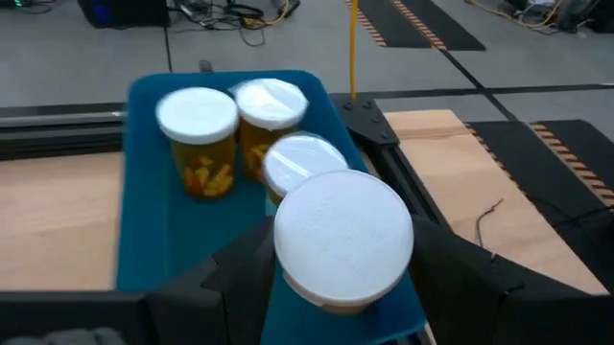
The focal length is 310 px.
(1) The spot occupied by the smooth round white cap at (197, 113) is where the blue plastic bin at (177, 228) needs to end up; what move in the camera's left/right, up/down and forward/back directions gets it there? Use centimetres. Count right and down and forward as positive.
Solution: (+2.0, -6.9, -2.2)
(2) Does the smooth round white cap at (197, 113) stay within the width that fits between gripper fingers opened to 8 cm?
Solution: Yes
